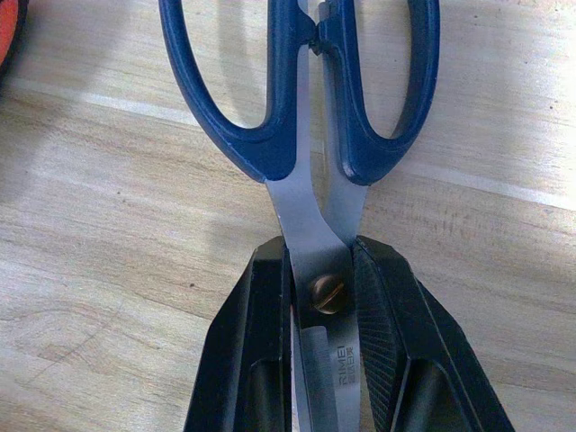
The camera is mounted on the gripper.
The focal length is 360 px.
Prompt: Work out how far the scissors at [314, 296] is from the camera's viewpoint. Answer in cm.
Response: 9.0 centimetres

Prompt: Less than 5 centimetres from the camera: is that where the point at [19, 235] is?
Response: No

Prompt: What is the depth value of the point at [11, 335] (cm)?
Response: 11.1 centimetres

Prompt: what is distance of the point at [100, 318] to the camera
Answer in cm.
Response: 11.2 centimetres

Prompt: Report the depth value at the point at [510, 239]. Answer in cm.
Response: 11.1 centimetres

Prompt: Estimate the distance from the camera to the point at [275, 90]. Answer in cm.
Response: 9.0 centimetres

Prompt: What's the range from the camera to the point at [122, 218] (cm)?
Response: 11.6 centimetres

